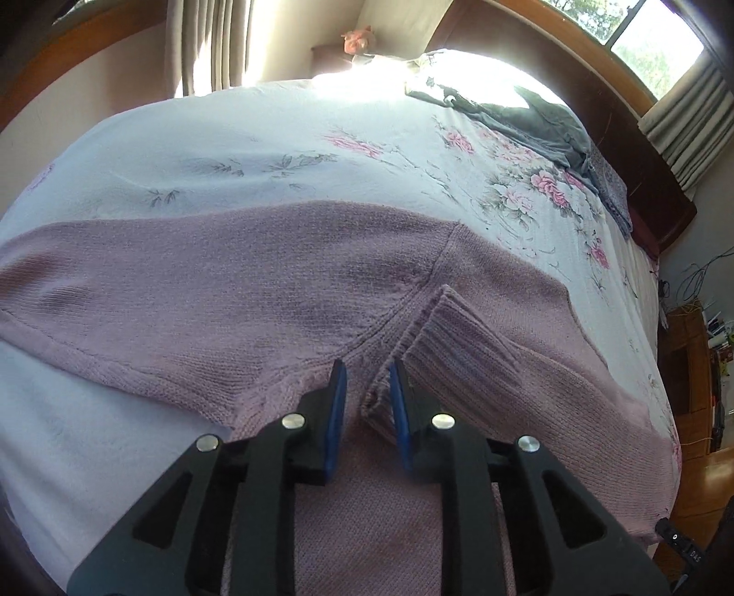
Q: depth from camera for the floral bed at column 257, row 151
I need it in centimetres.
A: Its depth is about 25.8 centimetres.
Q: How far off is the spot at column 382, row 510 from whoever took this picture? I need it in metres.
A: Maybe 0.114 metres.
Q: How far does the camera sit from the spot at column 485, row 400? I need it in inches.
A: 5.3 inches from the camera.
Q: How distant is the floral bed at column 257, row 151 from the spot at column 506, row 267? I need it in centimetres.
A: Approximately 27.0 centimetres.
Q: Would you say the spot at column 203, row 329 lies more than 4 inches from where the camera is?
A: yes
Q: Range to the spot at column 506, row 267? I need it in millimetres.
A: Roughly 192 millimetres from the viewpoint.
